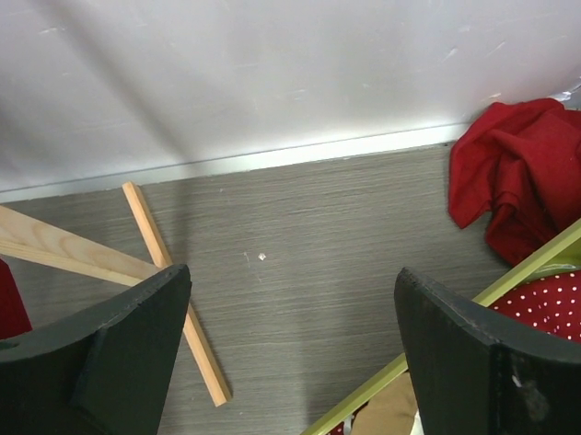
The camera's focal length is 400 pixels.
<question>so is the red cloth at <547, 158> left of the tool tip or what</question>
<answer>no</answer>
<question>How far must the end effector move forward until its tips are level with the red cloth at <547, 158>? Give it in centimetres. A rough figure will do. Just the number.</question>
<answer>21</answer>
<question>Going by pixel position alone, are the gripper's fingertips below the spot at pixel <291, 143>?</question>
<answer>yes</answer>
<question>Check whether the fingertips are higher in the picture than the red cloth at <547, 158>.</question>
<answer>no</answer>
